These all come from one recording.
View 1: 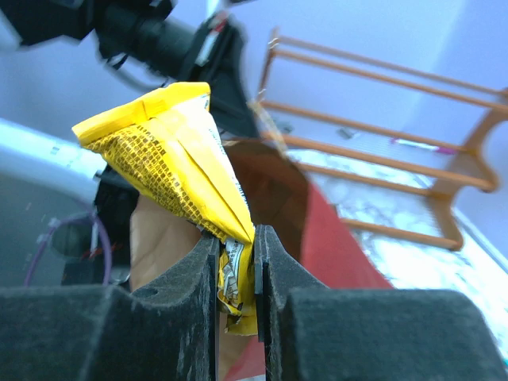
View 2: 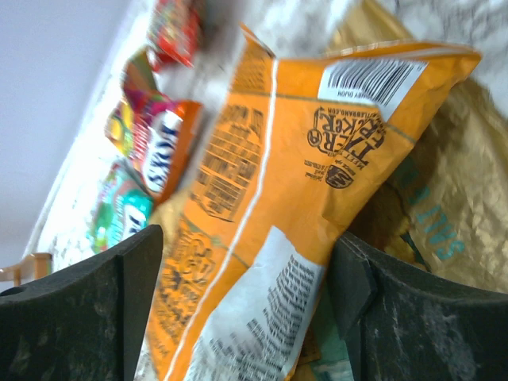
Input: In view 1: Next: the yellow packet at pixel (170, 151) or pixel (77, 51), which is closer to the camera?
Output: The yellow packet at pixel (170, 151).
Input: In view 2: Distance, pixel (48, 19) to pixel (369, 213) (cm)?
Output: 52.0 centimeters.
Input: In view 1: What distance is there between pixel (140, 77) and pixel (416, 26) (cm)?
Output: 66.2 centimeters.
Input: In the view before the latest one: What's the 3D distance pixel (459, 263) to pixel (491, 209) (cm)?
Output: 17.3 centimeters.
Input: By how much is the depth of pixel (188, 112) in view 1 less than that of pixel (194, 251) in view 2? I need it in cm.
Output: 7.3 centimeters.
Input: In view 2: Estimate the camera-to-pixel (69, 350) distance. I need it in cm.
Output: 7.6 centimeters.
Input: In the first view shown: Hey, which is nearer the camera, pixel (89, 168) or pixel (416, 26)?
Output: Pixel (89, 168).
